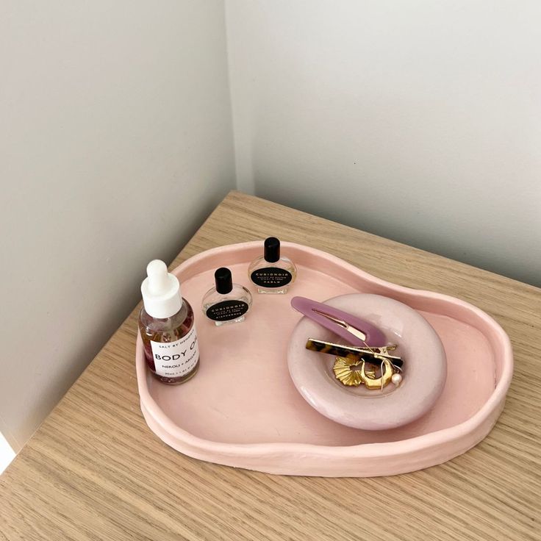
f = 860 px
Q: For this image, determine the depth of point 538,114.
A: 20.9 inches.
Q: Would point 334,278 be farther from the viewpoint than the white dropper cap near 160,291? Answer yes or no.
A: Yes.
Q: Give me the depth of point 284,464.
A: 19.0 inches.
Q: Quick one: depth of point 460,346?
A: 21.2 inches.
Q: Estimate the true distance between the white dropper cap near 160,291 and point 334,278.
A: 6.1 inches.
